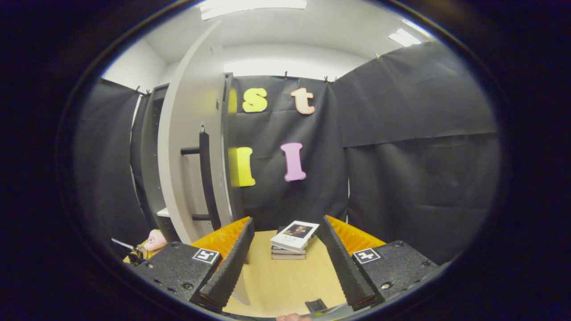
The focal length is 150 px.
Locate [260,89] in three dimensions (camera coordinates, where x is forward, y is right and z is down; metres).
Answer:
(0.299, -0.062, -0.205)

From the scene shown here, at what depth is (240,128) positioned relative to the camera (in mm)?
290

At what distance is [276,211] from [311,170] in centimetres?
13.2

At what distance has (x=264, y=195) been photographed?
29.9 cm

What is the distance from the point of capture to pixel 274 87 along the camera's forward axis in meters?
0.31

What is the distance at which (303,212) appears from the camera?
0.32 m

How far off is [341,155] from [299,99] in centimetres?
18.6

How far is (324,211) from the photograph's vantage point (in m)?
0.33

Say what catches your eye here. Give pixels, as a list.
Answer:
- door [187,143]
- wooden table [285,281]

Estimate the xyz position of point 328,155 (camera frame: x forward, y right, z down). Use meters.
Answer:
(0.323, 0.098, -0.022)

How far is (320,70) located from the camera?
311 millimetres

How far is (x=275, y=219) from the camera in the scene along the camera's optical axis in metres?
0.30

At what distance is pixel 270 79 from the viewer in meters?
0.30

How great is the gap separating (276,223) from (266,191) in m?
0.09

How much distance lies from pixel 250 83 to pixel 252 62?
82mm
